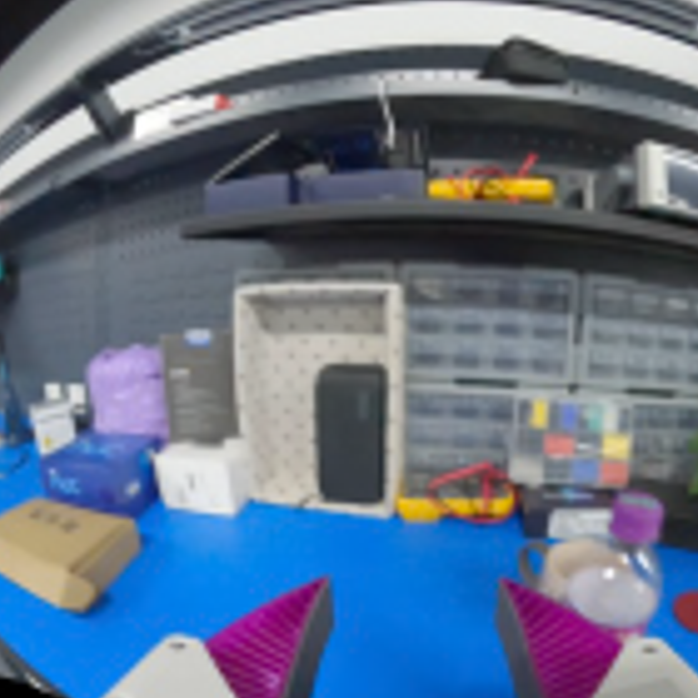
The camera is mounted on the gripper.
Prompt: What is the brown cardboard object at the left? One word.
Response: Box

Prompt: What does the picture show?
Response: A gripper with two magenta jaws faces a blue work surface holding boxes, a bottle and storage drawers, with cluttered shelves above.

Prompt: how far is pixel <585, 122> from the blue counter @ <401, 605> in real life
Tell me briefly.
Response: Around 30.6 inches.

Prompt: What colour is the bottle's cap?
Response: Purple

